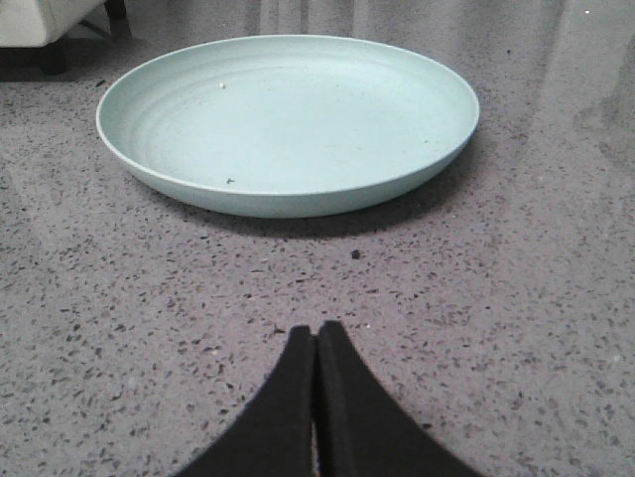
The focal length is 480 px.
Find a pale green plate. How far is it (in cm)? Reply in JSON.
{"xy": [288, 118], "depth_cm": 29.6}
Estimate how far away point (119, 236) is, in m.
0.21
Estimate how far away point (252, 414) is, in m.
0.08
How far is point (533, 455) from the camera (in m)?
0.14
